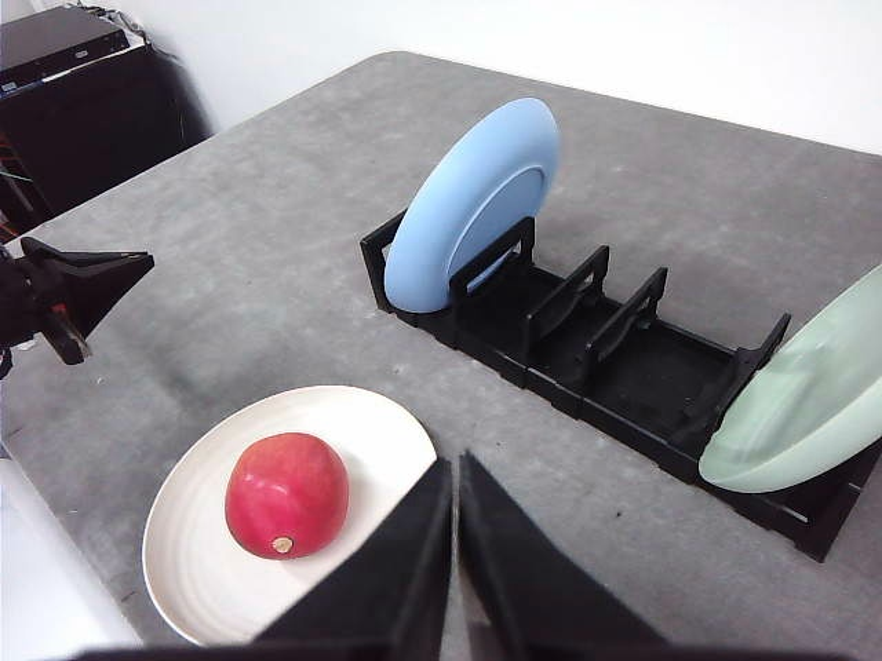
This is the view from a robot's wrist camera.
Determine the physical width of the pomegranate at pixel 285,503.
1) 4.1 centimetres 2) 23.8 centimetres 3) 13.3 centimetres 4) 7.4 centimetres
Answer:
4
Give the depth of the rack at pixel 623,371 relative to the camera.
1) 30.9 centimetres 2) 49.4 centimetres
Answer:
2
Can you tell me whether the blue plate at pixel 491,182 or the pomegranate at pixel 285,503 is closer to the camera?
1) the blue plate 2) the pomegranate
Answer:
2
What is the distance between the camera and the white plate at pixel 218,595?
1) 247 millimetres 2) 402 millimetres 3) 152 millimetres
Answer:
2
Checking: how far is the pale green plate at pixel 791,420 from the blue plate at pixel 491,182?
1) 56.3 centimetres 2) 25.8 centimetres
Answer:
2
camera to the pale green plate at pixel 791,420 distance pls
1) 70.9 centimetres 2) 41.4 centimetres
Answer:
2
